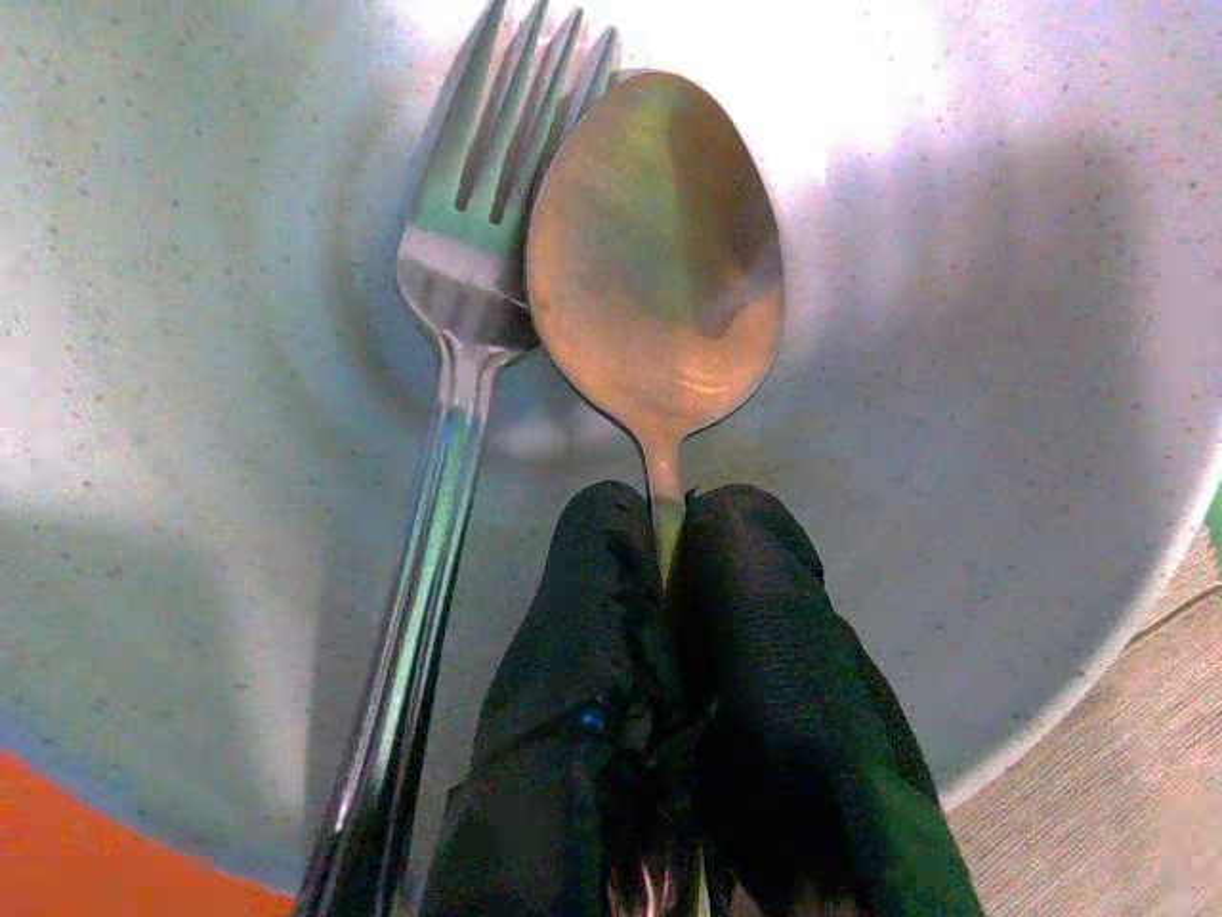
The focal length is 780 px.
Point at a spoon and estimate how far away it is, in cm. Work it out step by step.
Pixel: (653, 247)
Endpoints: (559, 370), (782, 256)
Span in the image = √((782 − 559)² + (370 − 256)²) = 250 px
Actual span ≈ 3.7 cm
Depth = focal length × actual span ÷ span in the image = 780 × 3.7 ÷ 250 = 11.5 cm
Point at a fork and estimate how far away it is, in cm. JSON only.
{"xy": [459, 325], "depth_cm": 10.6}
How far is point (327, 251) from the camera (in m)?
0.11
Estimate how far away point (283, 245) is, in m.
0.11
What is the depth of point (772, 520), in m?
0.09
